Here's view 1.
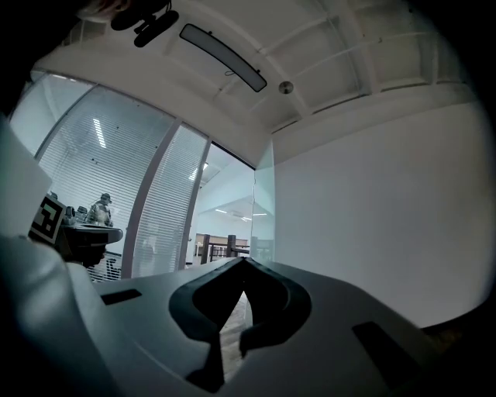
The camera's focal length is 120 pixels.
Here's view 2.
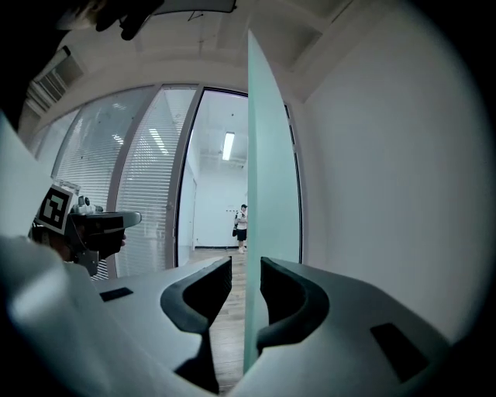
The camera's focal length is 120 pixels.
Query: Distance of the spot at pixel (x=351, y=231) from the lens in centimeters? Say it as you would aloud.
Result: sixty-seven centimetres
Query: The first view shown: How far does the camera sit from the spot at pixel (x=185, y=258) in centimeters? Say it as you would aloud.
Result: ninety-two centimetres
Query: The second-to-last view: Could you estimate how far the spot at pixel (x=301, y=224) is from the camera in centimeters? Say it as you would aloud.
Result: one hundred forty-five centimetres
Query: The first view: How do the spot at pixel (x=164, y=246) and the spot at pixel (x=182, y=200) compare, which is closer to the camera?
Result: the spot at pixel (x=164, y=246)
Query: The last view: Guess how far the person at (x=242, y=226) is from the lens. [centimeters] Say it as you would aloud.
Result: three hundred ninety-three centimetres
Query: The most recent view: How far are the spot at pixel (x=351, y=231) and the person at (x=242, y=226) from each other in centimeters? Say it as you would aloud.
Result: three hundred forty-five centimetres
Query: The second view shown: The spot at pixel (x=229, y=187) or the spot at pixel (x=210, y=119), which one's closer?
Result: the spot at pixel (x=210, y=119)
